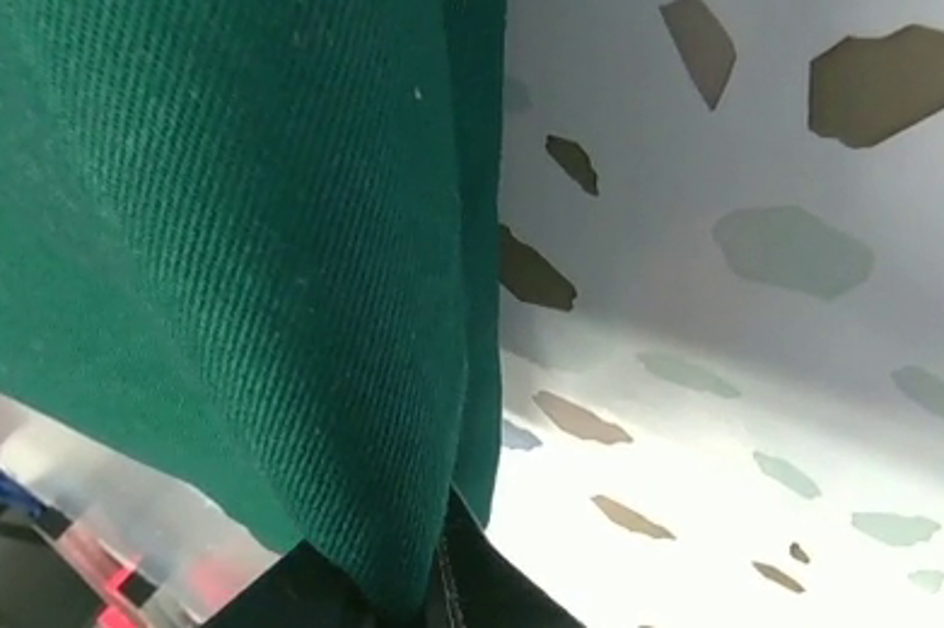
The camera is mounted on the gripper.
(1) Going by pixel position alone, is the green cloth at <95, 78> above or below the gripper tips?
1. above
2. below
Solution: 1. above
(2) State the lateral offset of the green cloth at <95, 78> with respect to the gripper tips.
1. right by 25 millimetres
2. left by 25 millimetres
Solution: 2. left by 25 millimetres
